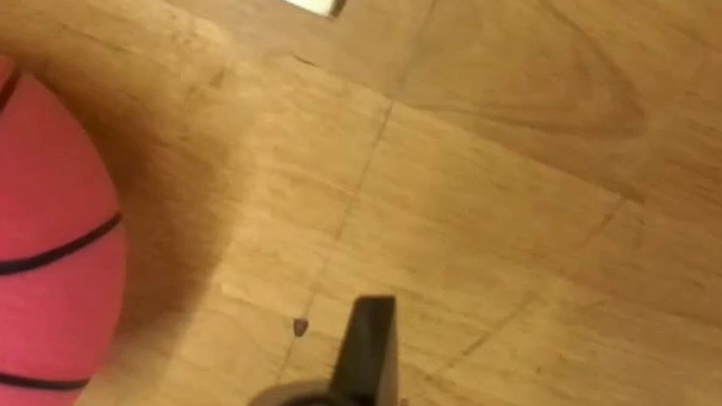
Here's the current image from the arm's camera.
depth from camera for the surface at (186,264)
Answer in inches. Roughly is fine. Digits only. 11
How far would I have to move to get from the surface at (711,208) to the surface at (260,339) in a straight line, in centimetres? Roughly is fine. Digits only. 15
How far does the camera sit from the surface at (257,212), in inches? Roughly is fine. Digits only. 11
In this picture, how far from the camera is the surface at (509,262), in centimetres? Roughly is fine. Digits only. 27
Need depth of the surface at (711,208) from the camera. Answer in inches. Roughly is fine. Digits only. 10
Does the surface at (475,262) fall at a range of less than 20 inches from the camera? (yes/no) yes
